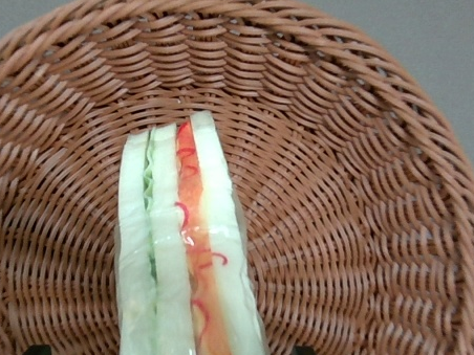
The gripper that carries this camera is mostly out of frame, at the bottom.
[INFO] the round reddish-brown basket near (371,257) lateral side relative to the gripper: right
